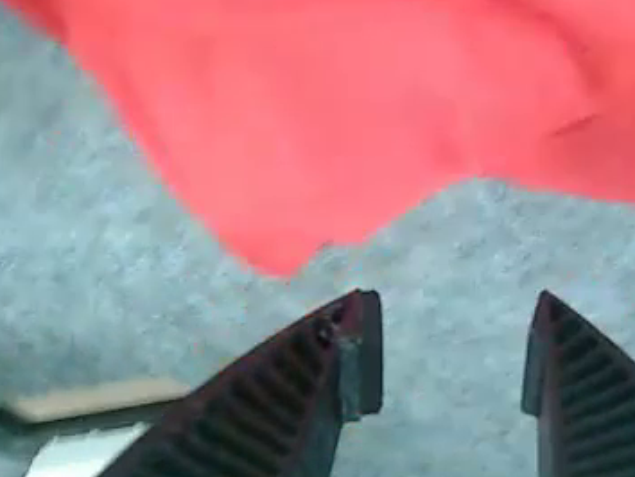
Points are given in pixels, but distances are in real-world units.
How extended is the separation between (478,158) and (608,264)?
5.2 cm

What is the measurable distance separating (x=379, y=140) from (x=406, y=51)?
0.025 metres

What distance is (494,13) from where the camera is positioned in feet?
0.569

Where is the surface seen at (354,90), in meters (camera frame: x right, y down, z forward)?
(0.009, -0.036, 0.193)

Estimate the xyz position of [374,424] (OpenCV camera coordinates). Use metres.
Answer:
(0.018, 0.058, 0.258)

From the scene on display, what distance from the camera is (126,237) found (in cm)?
23.6

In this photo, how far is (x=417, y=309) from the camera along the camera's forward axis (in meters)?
0.232

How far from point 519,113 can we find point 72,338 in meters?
0.153

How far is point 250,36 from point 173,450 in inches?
4.62

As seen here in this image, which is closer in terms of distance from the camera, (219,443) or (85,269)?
(219,443)

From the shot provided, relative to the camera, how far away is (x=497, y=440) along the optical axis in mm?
255

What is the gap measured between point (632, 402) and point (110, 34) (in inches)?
5.83

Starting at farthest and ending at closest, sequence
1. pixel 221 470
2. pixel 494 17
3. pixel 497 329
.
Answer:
pixel 497 329 > pixel 494 17 > pixel 221 470

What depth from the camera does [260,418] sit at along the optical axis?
10.5 cm

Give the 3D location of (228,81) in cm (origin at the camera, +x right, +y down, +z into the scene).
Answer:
(-2.1, -3.8, 19.9)

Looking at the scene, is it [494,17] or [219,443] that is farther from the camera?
[494,17]

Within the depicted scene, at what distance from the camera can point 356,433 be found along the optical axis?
26.1cm

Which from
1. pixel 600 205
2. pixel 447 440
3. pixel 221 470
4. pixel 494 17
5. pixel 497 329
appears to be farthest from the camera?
pixel 447 440

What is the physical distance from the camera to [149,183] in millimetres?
224

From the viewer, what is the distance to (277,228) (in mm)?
218

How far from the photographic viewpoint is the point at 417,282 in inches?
8.95

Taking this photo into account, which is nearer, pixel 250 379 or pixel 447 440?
pixel 250 379

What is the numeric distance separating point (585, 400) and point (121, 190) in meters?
0.155
